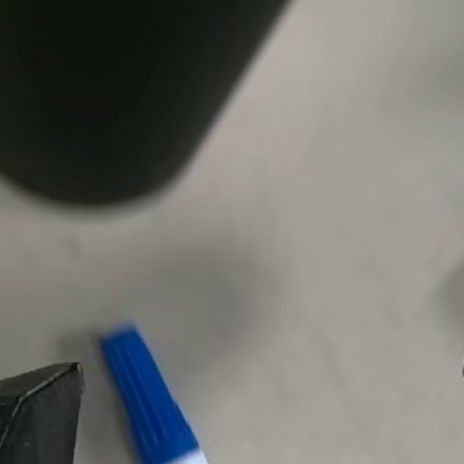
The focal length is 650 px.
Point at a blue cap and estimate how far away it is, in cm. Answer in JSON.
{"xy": [163, 435], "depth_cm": 14.1}
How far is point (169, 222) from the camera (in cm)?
16.9
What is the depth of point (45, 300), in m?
0.153
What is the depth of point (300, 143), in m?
0.188
